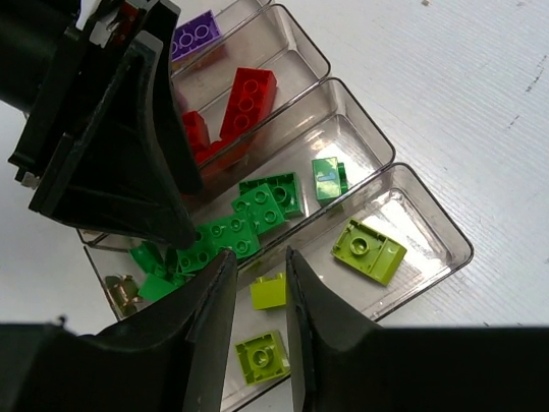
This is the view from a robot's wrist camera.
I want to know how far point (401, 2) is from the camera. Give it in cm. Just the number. 34.8
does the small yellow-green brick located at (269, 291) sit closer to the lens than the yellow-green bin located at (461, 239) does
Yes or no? no
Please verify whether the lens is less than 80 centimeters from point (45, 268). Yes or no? yes
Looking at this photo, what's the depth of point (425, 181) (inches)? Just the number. 12.3
